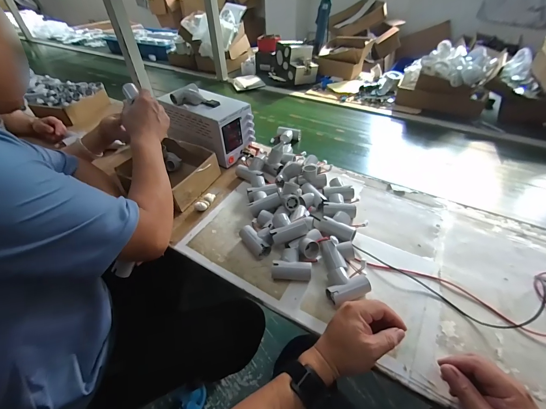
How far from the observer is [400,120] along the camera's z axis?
3.338 ft

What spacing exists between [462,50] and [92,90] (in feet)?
4.819

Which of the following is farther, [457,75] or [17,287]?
[457,75]

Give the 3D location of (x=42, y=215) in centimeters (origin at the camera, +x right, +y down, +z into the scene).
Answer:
(-30.0, 1.5, 34.4)

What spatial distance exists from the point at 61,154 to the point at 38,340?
43.5 centimetres

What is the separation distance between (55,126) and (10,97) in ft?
1.855

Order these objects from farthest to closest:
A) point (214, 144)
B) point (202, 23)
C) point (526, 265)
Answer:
point (202, 23), point (214, 144), point (526, 265)

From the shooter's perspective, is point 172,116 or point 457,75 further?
point 457,75

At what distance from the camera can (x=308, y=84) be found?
124.7cm

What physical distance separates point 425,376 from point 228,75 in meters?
1.427

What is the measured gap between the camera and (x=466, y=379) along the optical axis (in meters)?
0.331

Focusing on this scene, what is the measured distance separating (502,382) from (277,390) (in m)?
0.265

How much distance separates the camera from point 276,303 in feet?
1.574

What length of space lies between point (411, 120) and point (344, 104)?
0.264 meters

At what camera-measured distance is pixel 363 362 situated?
1.151ft

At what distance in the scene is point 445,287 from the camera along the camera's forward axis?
485mm

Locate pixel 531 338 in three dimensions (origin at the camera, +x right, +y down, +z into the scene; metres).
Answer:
(0.412, 0.213, 0.423)

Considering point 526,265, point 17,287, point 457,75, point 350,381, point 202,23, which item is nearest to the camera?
point 17,287

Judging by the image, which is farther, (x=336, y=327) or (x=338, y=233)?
(x=338, y=233)

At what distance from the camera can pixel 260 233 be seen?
56.1 cm

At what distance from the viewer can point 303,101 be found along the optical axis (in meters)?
1.167

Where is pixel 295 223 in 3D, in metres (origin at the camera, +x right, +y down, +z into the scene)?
(0.045, 0.038, 0.532)

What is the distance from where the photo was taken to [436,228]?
1.951 ft
